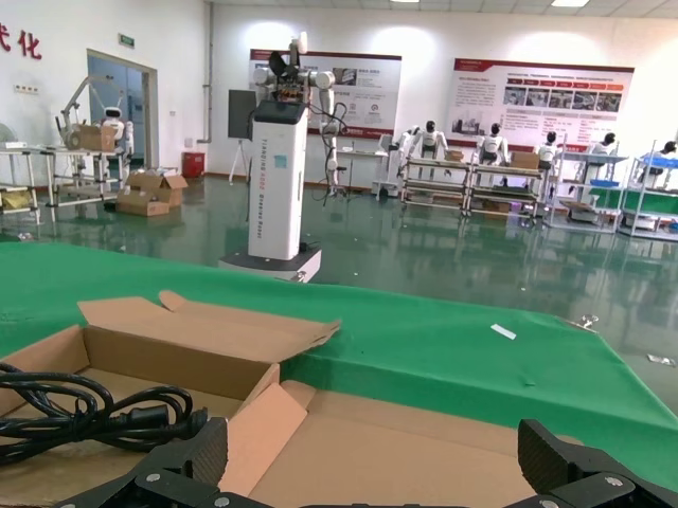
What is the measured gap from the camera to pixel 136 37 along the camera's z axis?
5.55m

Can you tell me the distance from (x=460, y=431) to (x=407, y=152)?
5.91 m

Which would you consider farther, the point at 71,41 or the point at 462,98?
the point at 462,98

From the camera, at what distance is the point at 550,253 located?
4.35 m

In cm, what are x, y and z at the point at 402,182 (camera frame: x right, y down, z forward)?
(90.5, -110.4, 619.8)

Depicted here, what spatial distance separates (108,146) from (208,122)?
259.6 centimetres

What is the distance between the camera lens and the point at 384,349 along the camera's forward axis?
581 mm

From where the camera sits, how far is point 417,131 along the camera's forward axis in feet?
19.98

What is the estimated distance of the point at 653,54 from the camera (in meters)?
5.59

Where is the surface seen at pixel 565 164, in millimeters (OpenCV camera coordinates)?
(3153, -1296, 5802)

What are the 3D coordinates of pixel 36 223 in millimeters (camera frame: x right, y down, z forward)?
(-2925, -314, 3939)

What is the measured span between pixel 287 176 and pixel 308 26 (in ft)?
16.01

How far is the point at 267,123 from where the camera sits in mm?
2403

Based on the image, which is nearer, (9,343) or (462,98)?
(9,343)

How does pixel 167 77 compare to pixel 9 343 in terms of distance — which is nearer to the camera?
pixel 9 343

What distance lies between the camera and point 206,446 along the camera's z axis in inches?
5.11

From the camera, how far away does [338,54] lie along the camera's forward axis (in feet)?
20.57

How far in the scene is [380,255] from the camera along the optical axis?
3845mm

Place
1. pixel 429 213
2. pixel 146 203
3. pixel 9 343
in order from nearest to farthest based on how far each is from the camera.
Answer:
pixel 9 343 < pixel 146 203 < pixel 429 213

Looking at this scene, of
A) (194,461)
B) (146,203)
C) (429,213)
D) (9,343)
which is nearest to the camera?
(194,461)

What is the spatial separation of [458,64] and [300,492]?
6.74 meters

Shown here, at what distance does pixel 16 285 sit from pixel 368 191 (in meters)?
6.10

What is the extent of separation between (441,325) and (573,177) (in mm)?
6131
